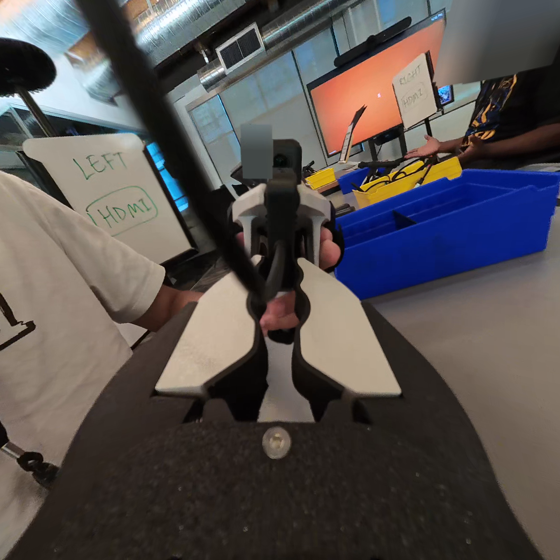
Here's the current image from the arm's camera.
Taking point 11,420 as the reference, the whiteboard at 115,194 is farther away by 0.327 m.
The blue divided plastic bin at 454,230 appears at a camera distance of 0.321 m.
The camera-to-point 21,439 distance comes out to 0.213 m.
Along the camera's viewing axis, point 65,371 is 0.255 m out.
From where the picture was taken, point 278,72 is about 4.107 m away.
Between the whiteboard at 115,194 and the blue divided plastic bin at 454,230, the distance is 0.667 m.
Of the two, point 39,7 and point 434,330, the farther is point 39,7.
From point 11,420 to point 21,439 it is 0.019 m.
